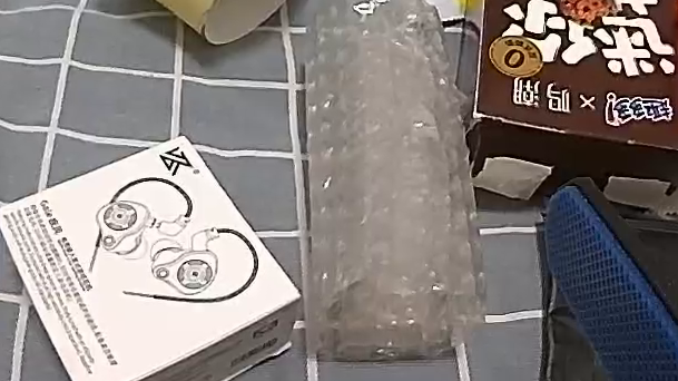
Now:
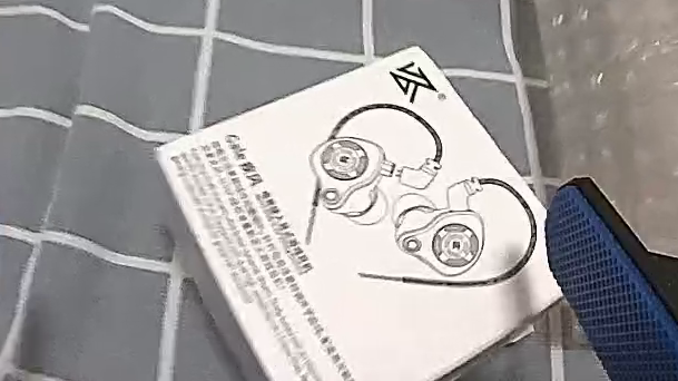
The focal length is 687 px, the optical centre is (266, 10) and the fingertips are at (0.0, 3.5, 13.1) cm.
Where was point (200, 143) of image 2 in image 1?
[23, 206]
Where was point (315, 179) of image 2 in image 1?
[98, 229]
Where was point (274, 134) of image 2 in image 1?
[72, 199]
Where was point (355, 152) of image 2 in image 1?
[128, 210]
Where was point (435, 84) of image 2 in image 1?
[192, 162]
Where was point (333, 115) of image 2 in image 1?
[115, 186]
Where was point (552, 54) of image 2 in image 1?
[309, 134]
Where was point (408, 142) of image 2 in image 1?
[167, 203]
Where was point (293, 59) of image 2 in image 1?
[114, 147]
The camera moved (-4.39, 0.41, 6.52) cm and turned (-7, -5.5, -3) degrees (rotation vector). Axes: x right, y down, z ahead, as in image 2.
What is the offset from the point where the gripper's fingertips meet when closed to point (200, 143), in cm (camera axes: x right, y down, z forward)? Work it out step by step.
In image 1: (23, 206)
Lens distortion: too large to triangulate
Depth by eye ≈ 14.3 cm
Right of the camera = (x − centre x) × depth ÷ focal length = (200 − 266) × 14.3 ÷ 687 = -1.4 cm
Down from the camera = (y − centre y) × depth ÷ focal length = (143 − 10) × 14.3 ÷ 687 = 2.8 cm
Offset = (right, down, depth) − fingertips = (-1.4, 2.8, 14.3) − (0.0, 3.5, 13.1) = (-1.4, -0.7, 1.2) cm
Between the fingers? maybe
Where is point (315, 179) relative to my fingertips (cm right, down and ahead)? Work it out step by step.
In image 1: (98, 229)
Lens distortion: too large to triangulate
Depth by eye ≈ 13.9 cm
Right of the camera = (x − centre x) × depth ÷ focal length = (315 − 266) × 13.9 ÷ 687 = 1.0 cm
Down from the camera = (y − centre y) × depth ÷ focal length = (179 − 10) × 13.9 ÷ 687 = 3.4 cm
Offset = (right, down, depth) − fingertips = (1.0, 3.4, 13.9) − (0.0, 3.5, 13.1) = (1.0, -0.1, 0.8) cm
Between the fingers? maybe
